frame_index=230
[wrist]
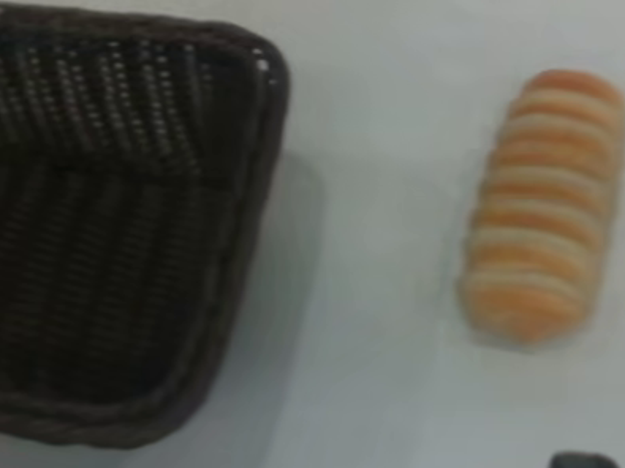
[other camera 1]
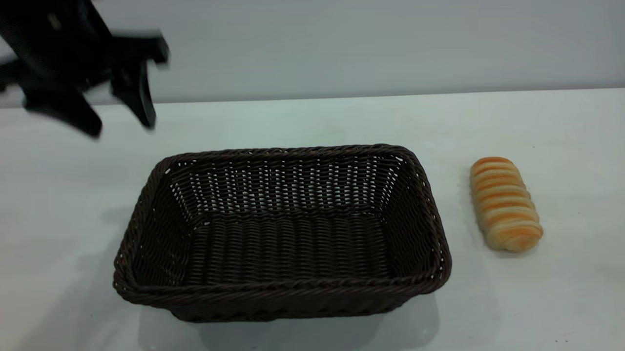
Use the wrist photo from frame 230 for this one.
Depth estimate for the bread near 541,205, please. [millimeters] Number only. 440
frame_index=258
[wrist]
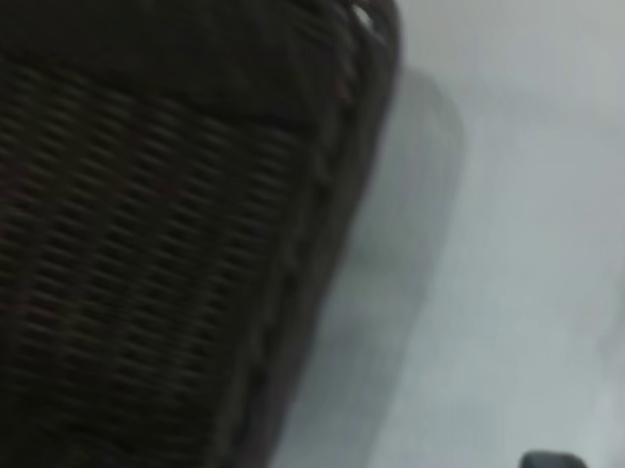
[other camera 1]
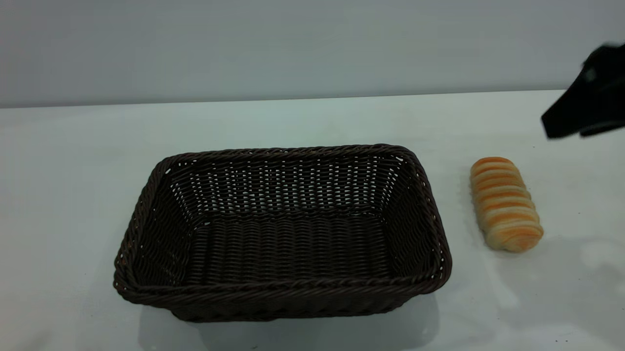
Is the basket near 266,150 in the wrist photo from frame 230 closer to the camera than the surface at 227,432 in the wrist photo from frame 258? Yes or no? no
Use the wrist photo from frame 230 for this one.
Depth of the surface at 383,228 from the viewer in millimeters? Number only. 491
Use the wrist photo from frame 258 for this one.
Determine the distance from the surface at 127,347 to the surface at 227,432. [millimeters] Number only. 120
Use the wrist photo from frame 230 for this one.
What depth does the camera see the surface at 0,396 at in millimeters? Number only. 356
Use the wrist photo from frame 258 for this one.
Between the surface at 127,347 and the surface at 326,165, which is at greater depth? surface at 127,347
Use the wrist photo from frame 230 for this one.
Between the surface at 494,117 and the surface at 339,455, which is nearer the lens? surface at 339,455
